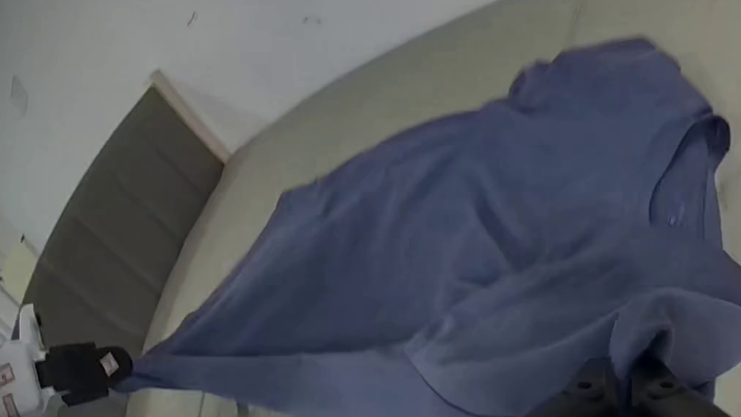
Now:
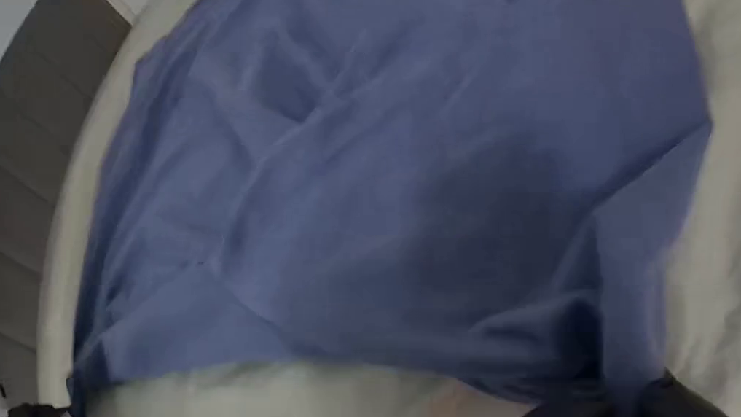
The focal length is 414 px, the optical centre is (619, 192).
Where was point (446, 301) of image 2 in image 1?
out of view
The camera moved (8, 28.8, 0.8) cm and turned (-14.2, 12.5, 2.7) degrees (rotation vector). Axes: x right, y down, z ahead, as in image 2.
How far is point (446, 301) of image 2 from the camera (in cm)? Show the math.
Match in image 1: out of view, so can't triangulate
Depth by eye: about 12.5 cm
